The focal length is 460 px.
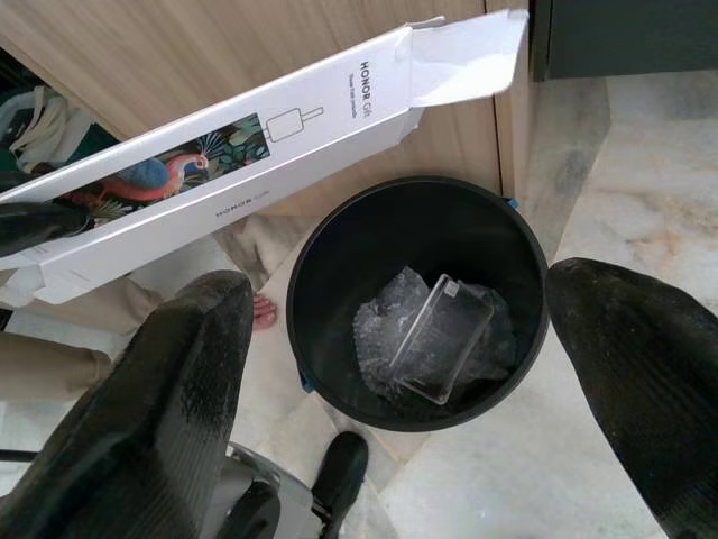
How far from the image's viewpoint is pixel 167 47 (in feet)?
1.724

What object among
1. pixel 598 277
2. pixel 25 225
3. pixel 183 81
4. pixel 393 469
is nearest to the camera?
pixel 598 277

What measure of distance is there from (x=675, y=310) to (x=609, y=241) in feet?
2.441

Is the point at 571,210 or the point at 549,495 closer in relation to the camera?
the point at 549,495

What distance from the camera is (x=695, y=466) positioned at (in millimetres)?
63

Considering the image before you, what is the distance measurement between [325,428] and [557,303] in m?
0.719

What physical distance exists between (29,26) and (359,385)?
2.039 ft

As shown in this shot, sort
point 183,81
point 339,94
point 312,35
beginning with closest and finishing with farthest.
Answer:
point 339,94, point 312,35, point 183,81

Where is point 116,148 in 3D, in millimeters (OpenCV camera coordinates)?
(-127, -61, 240)

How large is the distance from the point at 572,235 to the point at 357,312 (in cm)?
37.5

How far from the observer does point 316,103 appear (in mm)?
284

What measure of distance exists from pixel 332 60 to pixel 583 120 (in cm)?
73.6

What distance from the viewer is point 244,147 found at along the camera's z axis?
0.287 metres

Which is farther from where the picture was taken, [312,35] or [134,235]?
[312,35]

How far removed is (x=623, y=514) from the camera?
1.952 ft

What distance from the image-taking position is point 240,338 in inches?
3.59

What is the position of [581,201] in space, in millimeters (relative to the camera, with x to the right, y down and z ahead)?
(372, -104, 754)

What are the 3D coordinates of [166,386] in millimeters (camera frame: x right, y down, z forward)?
(-25, 16, 61)

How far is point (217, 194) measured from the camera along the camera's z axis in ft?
1.025

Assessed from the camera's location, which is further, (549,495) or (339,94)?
(549,495)

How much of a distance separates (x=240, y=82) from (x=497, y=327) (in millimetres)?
501

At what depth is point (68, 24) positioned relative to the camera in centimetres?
51.5

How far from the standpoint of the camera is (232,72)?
55.2cm
